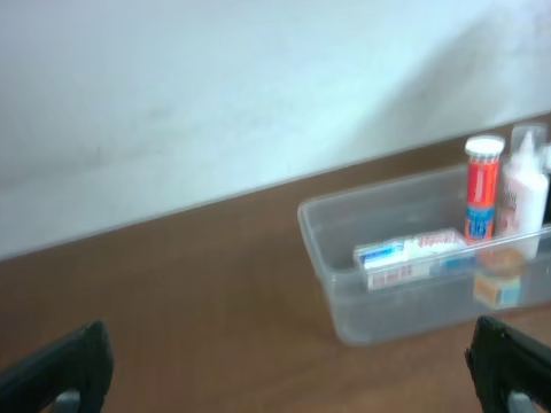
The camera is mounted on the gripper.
How far left/right must the TCP travel to sit in line with the container at (405,207)?
=> Right by 12.8 cm.
What lateral offset separates the white bottle at (520,212) from the gripper's fingertips?
=> Right by 23.7 cm.
Tell me whether the jaws would still fall short of the container at (405,207) once pushed 50 cm along their axis. (Y/N)
=> N.
How far does the hand need to go straight ahead to be even with the white bottle at (520,212)?
=> Approximately 27.5 cm.
